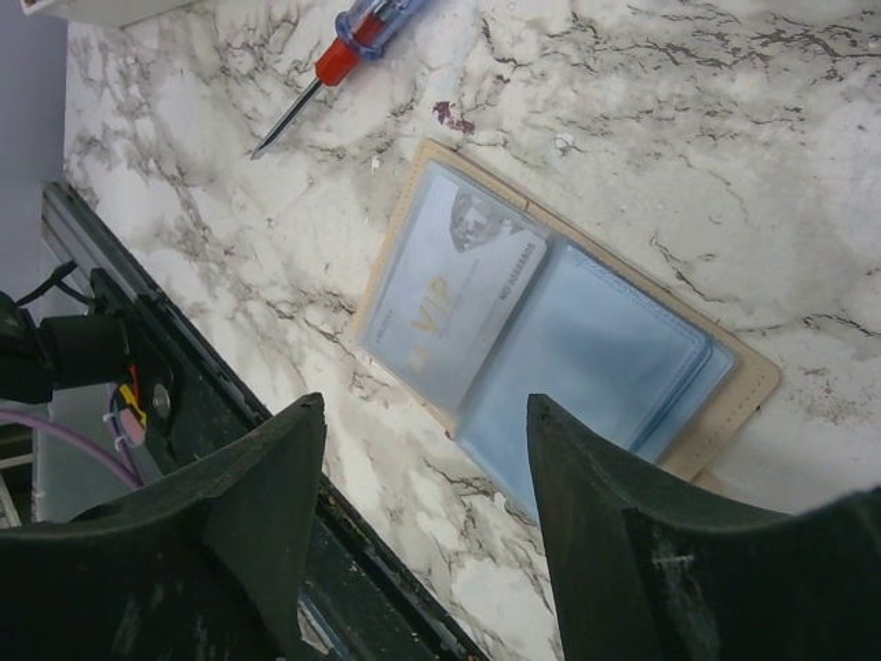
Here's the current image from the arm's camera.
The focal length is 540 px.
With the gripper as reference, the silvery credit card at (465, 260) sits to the right.
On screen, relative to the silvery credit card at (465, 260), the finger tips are lower.
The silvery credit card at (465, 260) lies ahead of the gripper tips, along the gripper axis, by 7.8 cm.
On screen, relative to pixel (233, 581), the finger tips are higher.
